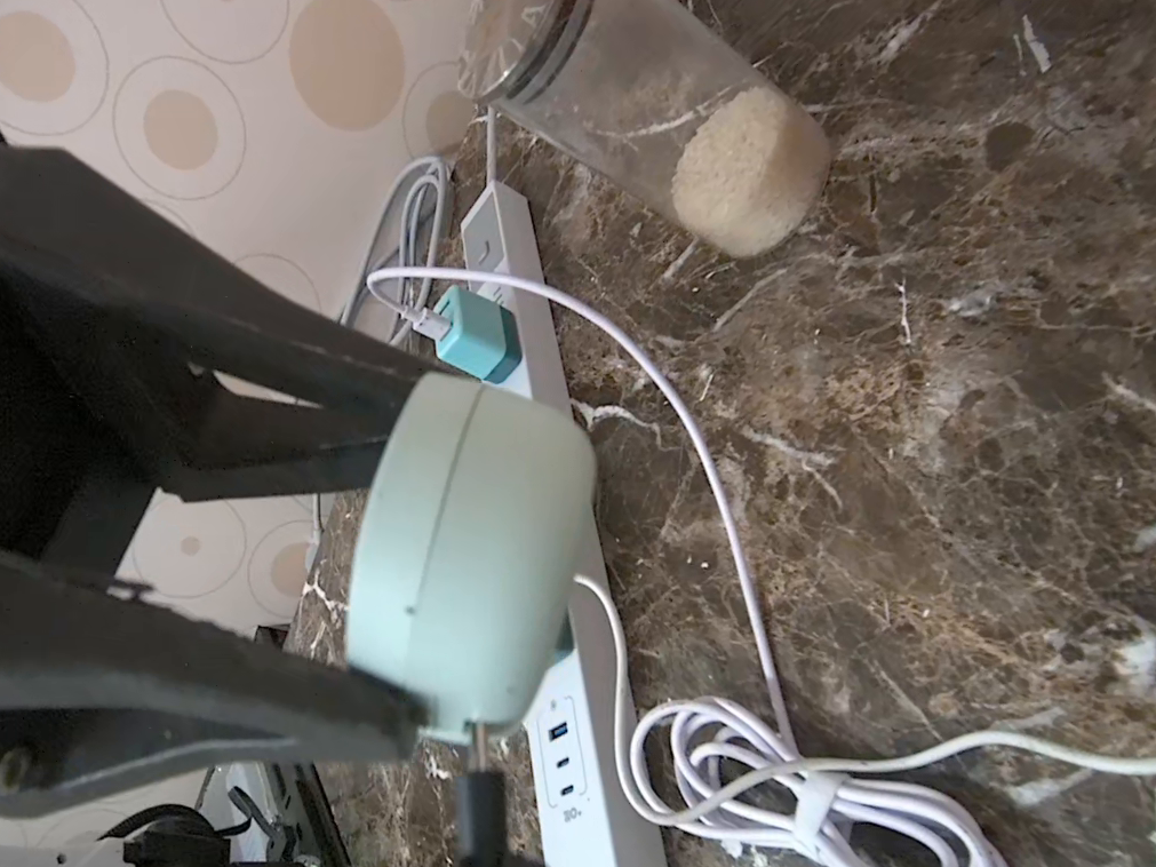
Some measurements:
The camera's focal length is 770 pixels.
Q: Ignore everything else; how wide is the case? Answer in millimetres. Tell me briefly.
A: About 25 mm across.
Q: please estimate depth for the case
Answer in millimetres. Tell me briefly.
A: Depth: 88 mm.
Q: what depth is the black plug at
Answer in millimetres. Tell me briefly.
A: 95 mm.
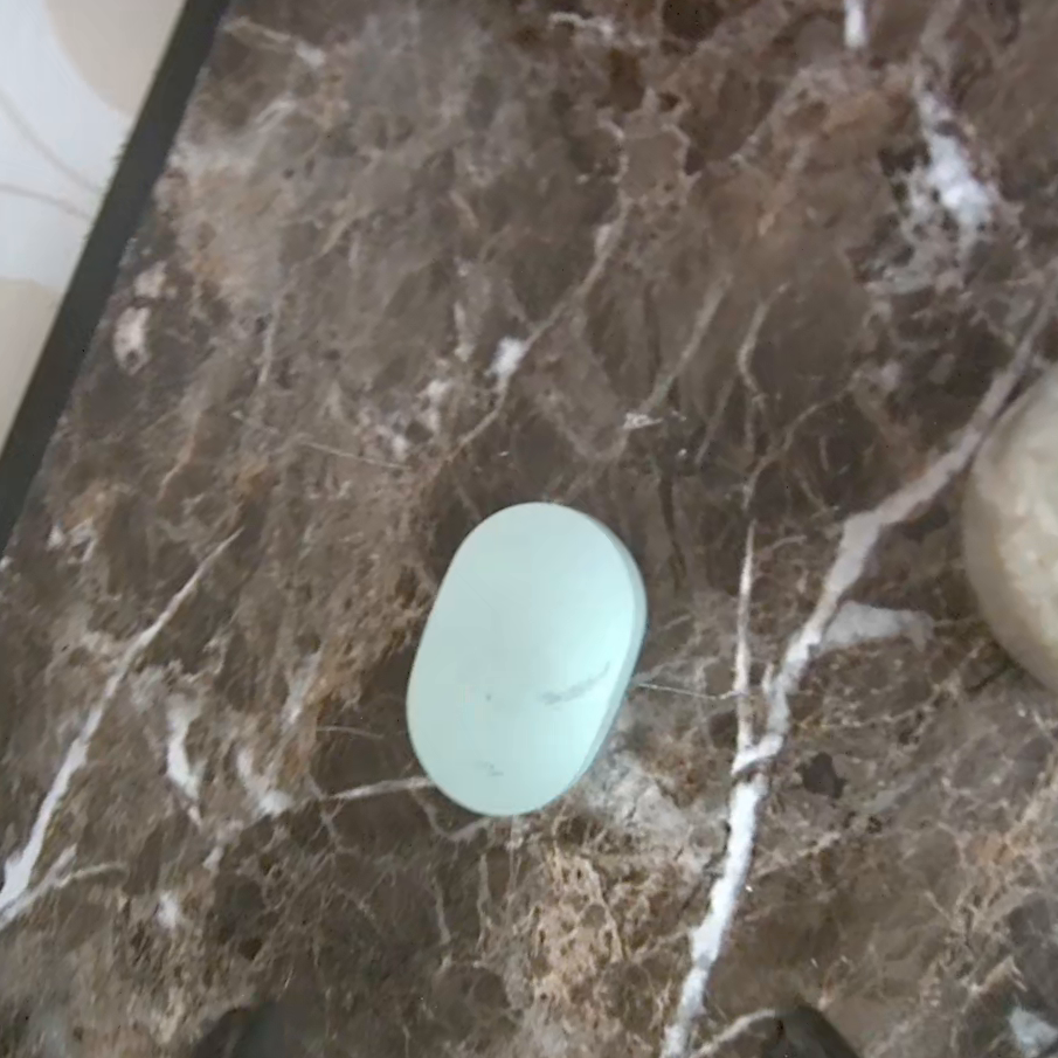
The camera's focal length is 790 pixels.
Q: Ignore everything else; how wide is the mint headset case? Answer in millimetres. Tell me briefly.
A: About 42 mm across.
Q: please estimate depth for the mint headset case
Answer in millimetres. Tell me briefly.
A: Depth: 151 mm.
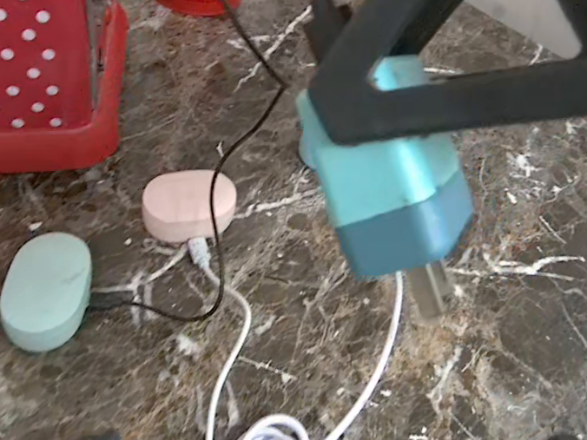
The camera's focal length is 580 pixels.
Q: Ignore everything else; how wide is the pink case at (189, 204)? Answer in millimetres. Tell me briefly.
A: About 59 mm across.
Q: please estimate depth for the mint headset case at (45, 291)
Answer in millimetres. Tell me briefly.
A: Depth: 305 mm.
